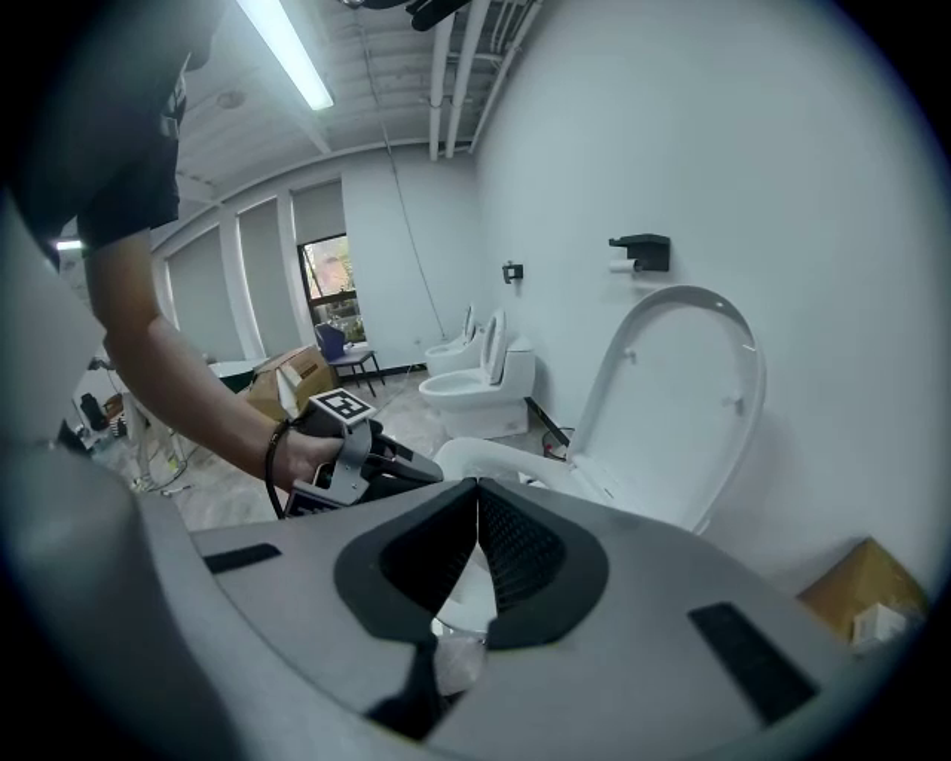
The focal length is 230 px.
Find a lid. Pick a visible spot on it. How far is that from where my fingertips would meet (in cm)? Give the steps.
Where the fingertips would meet: at (469, 480), depth: about 10.7 cm
Lid: at (494, 350), depth: about 136.0 cm
Forward = object depth - fingertip depth = 136.0 - 10.7 = 125.3 cm
Right of the fingertips: about 7.2 cm
Down from the fingertips: about -19.7 cm
Total distance = sqrt(forward^2 + right^2 + down^2) = sqrt(125.3^2 + 7.2^2 + (-19.7)^2) = 127.0 cm
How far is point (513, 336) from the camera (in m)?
1.411
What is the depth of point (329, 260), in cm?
248.3
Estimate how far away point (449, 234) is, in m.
2.386
